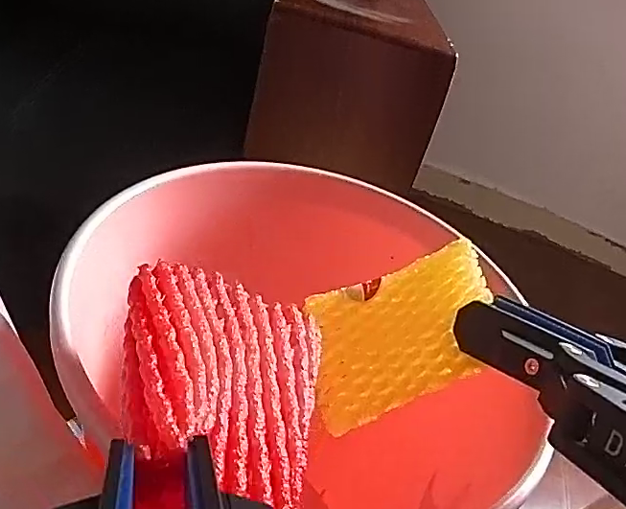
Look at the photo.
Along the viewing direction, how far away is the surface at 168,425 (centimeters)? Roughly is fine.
13
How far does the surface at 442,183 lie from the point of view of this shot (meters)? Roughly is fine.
1.45
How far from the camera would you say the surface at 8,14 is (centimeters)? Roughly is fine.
91
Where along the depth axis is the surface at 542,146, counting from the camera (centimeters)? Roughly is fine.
135
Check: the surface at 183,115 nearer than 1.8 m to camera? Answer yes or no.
Yes
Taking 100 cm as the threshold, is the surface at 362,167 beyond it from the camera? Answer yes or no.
No
